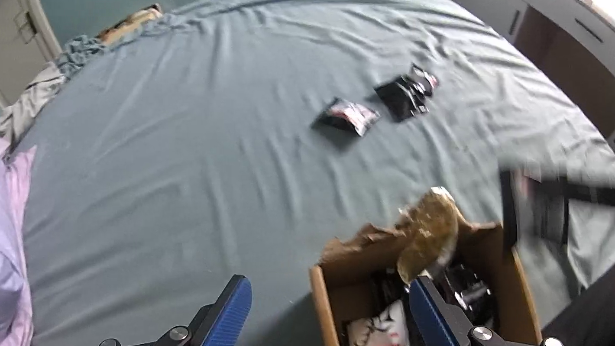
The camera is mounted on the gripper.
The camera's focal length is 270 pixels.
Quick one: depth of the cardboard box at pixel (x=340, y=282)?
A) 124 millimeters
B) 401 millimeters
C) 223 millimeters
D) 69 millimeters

C

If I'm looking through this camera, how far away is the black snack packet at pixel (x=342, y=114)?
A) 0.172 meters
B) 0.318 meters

B

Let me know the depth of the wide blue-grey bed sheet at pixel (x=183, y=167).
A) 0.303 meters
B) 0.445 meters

A

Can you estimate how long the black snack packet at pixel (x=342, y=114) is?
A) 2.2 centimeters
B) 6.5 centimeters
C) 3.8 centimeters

B

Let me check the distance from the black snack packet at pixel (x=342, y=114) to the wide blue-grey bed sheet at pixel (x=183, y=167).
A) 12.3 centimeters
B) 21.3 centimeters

B

